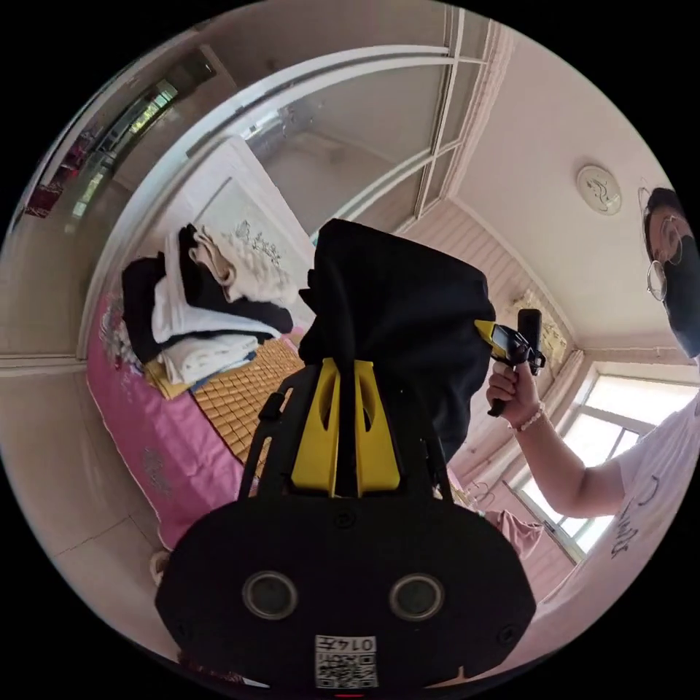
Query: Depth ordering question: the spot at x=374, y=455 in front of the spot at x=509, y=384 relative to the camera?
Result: yes
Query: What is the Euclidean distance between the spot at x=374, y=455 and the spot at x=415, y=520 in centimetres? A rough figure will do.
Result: ~3cm
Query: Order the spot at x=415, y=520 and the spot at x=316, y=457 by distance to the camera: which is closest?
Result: the spot at x=415, y=520
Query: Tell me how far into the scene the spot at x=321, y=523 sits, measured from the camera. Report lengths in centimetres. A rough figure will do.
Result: ~4cm
